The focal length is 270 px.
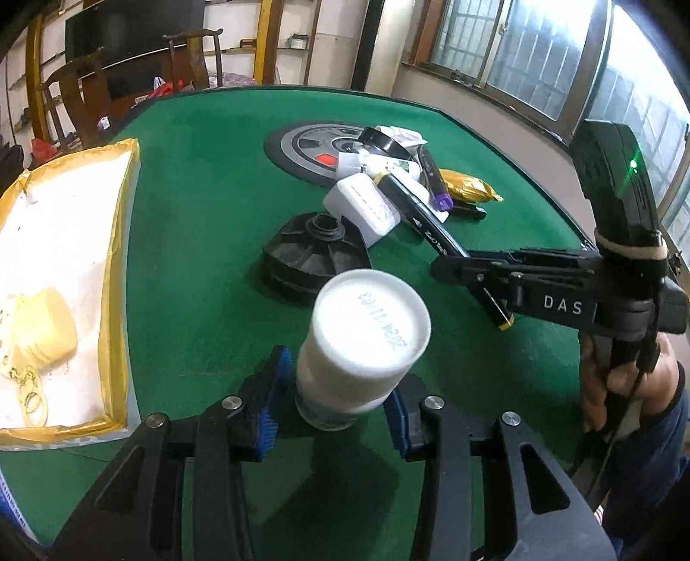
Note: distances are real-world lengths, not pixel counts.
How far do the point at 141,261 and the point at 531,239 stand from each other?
0.408 meters

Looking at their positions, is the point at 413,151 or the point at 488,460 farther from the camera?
the point at 413,151

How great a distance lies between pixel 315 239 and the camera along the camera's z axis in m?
0.154

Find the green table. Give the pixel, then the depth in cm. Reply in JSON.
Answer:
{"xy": [193, 241], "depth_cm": 17.5}

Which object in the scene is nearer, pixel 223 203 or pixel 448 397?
pixel 448 397

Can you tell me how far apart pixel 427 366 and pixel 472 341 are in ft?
0.141

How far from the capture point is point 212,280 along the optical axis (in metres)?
0.157

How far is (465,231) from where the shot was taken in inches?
9.40

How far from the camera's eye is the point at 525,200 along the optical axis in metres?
0.348

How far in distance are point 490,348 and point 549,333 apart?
8.5cm

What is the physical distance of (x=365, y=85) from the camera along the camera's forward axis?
153.2 cm

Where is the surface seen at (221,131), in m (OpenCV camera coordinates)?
(-0.156, -0.216, 0.309)

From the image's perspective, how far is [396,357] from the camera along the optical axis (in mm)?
58

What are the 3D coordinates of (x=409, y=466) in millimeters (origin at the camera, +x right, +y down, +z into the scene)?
(39, 91, 106)

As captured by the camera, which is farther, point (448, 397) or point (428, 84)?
point (428, 84)

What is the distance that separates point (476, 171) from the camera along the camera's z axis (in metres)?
0.363

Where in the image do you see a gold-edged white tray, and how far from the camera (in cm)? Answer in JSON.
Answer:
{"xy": [108, 276], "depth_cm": 10.3}

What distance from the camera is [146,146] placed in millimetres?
272

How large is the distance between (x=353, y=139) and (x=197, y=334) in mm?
324

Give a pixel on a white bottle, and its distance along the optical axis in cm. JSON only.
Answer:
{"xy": [358, 340], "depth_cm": 6.0}
